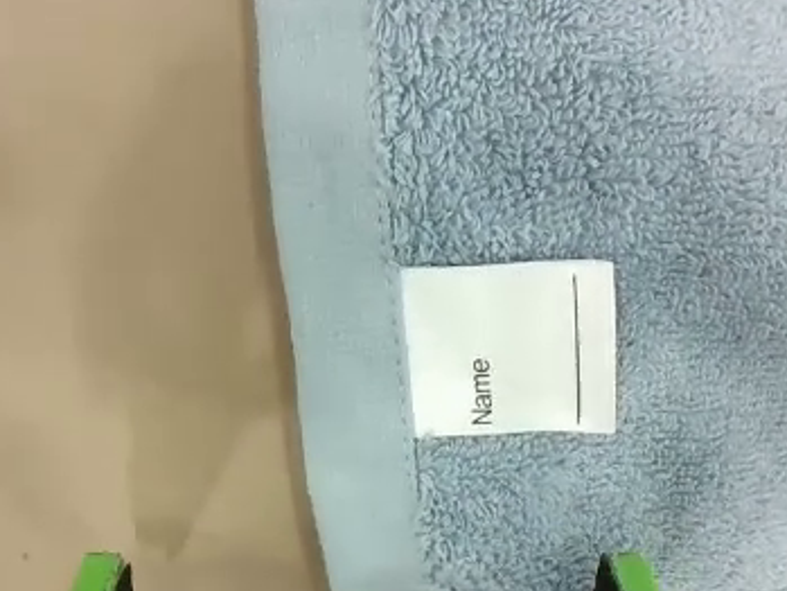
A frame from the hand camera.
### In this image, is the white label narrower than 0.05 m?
yes

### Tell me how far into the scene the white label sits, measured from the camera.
roughly 0.134 m

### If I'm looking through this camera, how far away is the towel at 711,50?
roughly 0.112 m

